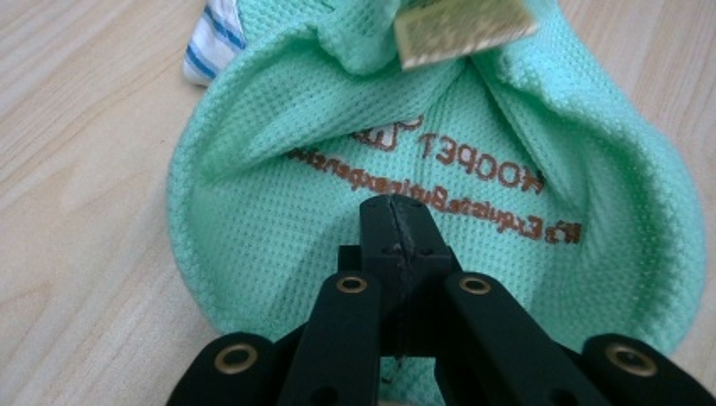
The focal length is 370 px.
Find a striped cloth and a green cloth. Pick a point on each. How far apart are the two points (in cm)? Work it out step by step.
Striped cloth: at (216, 43), depth: about 11.3 cm
Green cloth: at (551, 180), depth: about 10.1 cm
Gap across the image: about 10.6 cm
Depth gap = 11.3 - 10.1 = 1.2 cm
Straight-line distance = sqrt(gap across the image^2 + depth gap^2) = sqrt(10.6^2 + 1.2^2) = 10.7 cm
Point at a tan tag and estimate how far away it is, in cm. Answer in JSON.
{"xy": [446, 29], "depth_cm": 10.6}
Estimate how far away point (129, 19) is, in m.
0.138
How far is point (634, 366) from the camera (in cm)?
5.6
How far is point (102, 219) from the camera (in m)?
0.112
